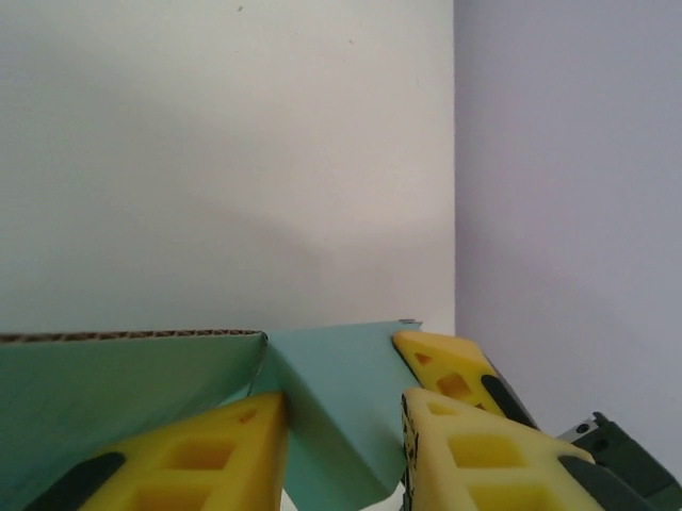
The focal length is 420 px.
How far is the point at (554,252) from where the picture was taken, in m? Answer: 0.600 m
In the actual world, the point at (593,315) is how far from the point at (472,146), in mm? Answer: 300 mm
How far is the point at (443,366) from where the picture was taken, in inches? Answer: 6.6 in
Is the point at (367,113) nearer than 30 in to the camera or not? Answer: Yes
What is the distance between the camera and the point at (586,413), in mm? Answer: 605 mm
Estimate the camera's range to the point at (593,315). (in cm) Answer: 58.4 cm
